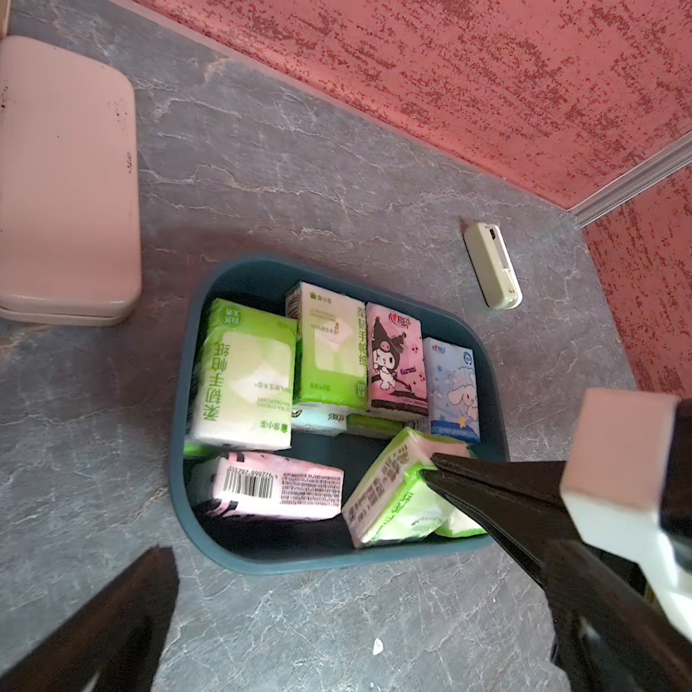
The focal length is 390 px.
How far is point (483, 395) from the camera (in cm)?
32.5
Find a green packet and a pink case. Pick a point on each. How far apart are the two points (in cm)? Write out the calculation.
Green packet: at (387, 497), depth: about 20.7 cm
Pink case: at (57, 180), depth: about 21.6 cm
Gap in the image plane: about 24.3 cm
Depth gap = 21.6 - 20.7 = 0.9 cm
Straight-line distance = sqrt(gap in the image plane^2 + depth gap^2) = sqrt(24.3^2 + 0.9^2) = 24.3 cm
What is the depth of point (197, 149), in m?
0.309
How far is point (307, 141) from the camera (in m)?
0.385
